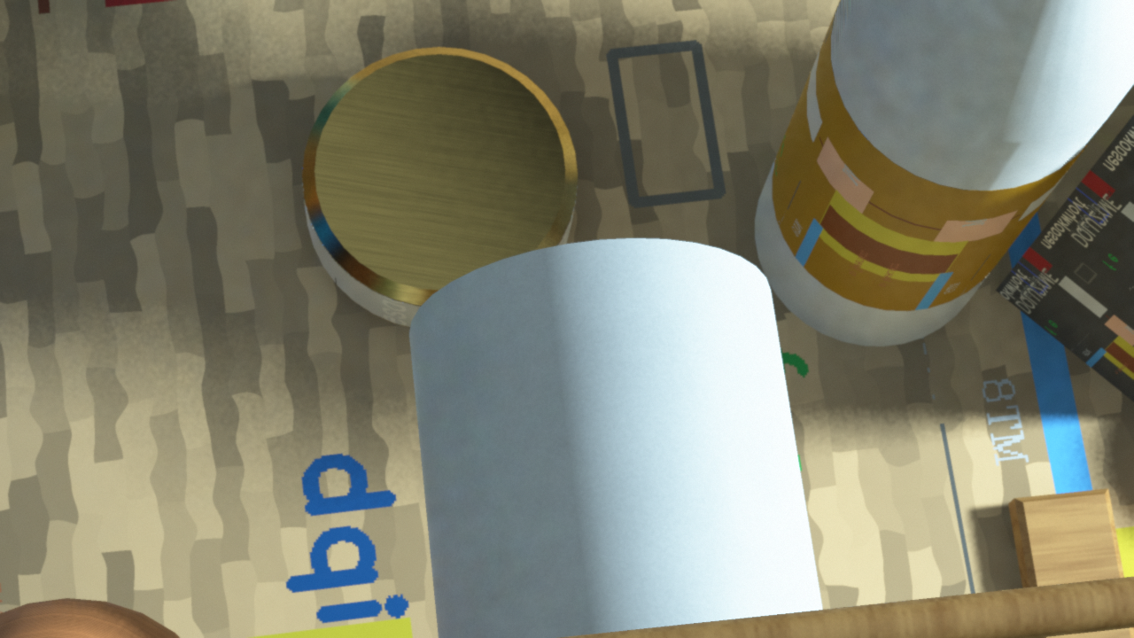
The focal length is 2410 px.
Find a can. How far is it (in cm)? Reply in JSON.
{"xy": [433, 175], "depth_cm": 73.8}
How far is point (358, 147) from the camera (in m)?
0.74
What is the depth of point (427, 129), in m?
0.74
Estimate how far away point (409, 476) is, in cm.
74.7
